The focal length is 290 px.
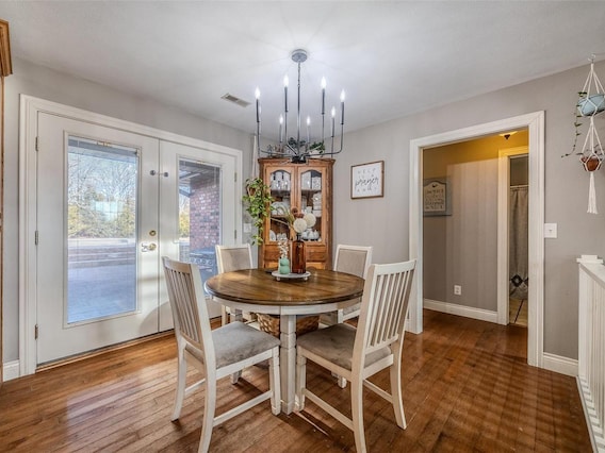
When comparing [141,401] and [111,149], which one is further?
[111,149]

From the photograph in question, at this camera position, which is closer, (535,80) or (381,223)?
(535,80)

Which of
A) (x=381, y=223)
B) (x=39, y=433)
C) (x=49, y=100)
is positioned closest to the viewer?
(x=39, y=433)

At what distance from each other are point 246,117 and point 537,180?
8.97 feet

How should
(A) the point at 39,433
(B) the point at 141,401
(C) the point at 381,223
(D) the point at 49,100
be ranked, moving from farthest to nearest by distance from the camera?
(C) the point at 381,223
(D) the point at 49,100
(B) the point at 141,401
(A) the point at 39,433

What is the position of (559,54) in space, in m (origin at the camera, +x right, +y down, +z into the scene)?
(1.78, -1.20, 2.08)

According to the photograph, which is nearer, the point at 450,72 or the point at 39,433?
the point at 39,433

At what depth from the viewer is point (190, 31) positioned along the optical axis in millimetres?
1734

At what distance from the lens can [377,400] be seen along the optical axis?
186cm

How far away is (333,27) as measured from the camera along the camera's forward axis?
1721 mm

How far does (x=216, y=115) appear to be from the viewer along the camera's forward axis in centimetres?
304

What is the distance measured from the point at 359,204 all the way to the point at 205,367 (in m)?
2.68

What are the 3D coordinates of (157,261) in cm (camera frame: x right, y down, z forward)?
(-144, 34, 274)

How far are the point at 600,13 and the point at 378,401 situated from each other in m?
2.61

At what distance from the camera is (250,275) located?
2133mm

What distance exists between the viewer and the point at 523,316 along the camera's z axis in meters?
3.76

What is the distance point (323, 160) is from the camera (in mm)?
3648

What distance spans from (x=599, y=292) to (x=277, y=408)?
1.88 metres

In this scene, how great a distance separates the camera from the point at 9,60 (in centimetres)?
170

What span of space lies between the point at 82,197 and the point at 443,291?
411cm

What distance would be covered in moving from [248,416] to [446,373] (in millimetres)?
1529

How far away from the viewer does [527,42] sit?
193 centimetres

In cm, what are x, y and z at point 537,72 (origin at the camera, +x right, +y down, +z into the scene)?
(182, -120, 231)
